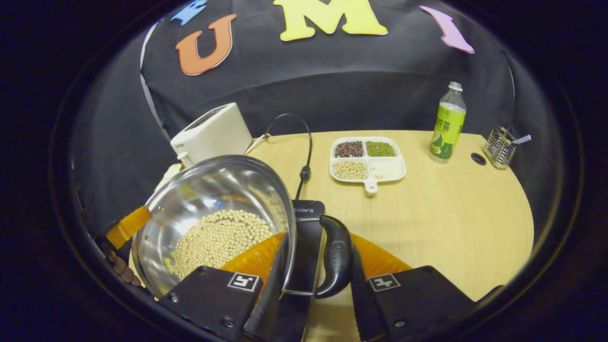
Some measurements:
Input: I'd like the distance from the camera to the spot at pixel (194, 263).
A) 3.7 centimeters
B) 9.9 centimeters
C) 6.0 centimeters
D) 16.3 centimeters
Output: D)
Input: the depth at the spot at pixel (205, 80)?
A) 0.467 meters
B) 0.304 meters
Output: A)
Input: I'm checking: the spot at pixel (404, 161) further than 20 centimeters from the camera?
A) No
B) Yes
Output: B)
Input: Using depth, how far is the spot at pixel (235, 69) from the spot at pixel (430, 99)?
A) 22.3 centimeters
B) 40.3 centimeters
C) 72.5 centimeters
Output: C)
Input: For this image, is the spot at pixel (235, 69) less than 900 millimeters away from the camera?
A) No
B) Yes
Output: B)
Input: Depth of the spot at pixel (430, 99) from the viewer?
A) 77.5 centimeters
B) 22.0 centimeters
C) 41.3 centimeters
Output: C)
